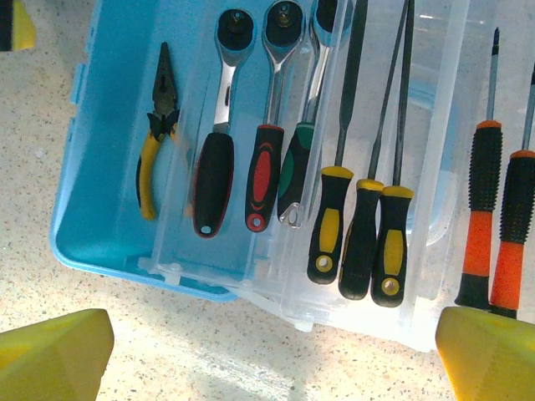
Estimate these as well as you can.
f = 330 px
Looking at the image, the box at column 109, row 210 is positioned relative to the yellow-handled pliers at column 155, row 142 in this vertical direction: down.
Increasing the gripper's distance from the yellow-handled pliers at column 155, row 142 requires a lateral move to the right.
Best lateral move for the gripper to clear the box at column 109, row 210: right.
